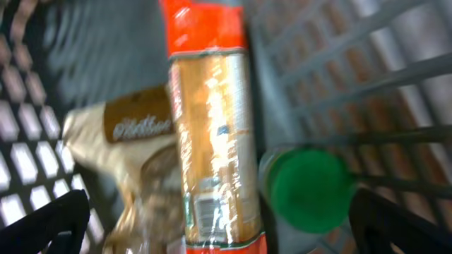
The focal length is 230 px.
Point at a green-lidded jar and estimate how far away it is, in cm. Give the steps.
Pixel: (306, 180)
Opposite edges: (304, 231), (309, 148)
Size in pixels = sqrt((309 - 304)^2 + (231 - 148)^2) = 83 px
True size: about 6.0 cm
Distance from the camera = focal length * true size / size in pixels = 230 * 6.0 / 83 = 16.6 cm
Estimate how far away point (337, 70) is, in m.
0.176
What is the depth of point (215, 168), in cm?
18.9
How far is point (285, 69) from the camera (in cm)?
23.7
